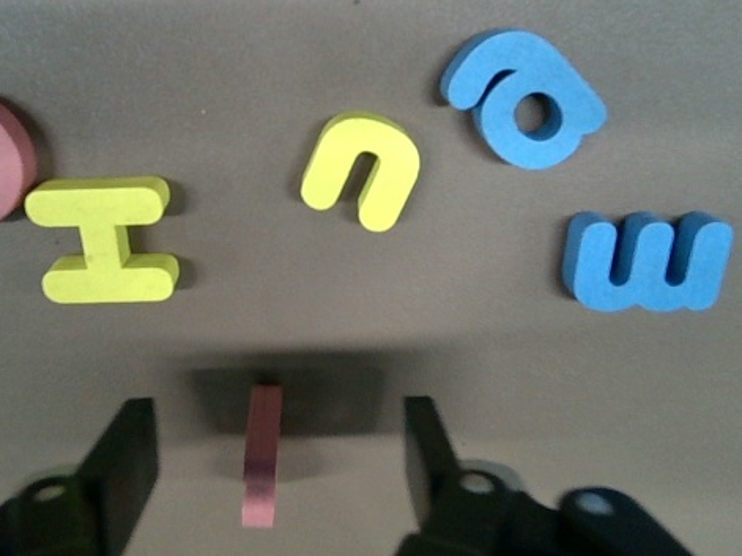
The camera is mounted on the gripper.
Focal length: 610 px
I'm trying to aim at the pink letter — tell me the sideways and up/down shift.
=> left: 0.4cm, down: 0.3cm
what depth is the pink letter at
=> approx. 15.2cm
